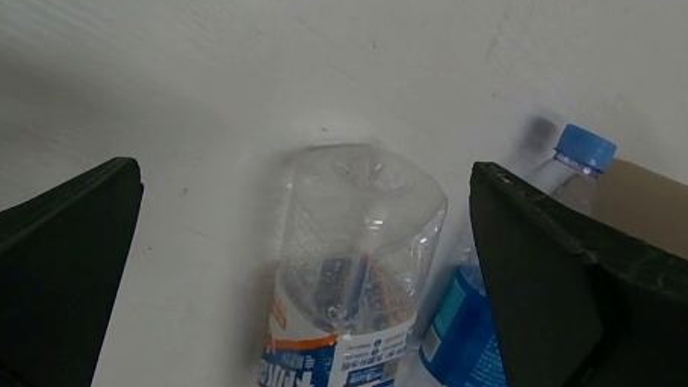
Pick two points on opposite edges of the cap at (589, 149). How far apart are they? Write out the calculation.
Actual size ≈ 3.2 cm
Endpoints: (562, 136), (612, 161)
Size in the image = √((612 - 562)² + (161 - 136)²) = 56 px
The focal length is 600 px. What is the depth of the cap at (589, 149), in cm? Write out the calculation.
Distance from the camera = focal length × actual size / size in the image = 600 × 3.2 / 56 = 34.3 cm
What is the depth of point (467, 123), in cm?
35.1
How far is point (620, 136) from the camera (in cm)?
44.2
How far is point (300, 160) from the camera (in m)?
0.30
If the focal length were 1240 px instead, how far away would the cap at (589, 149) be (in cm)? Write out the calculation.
Distance from the camera = focal length × actual size / size in the image = 1240 × 3.2 / 56 = 70.9 cm
